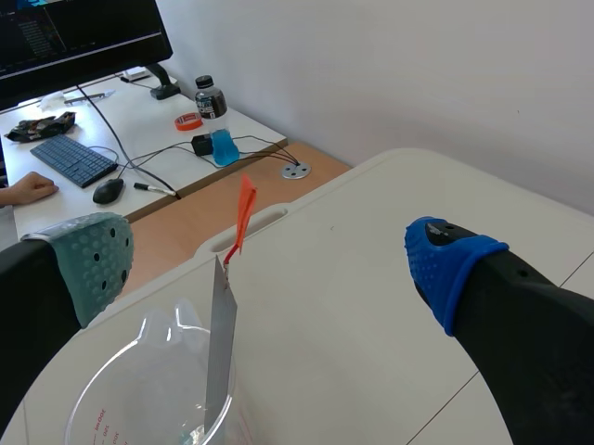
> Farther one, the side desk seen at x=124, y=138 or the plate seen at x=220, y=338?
the side desk
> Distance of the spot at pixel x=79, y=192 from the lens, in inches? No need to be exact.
roughly 37 in
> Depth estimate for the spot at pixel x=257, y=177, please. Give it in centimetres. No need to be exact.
roughly 90 cm
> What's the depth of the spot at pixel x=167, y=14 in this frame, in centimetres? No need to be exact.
roughly 132 cm
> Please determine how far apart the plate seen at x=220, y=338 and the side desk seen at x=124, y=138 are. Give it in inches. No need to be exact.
roughly 46 in
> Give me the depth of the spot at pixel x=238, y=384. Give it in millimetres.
roughly 286 mm
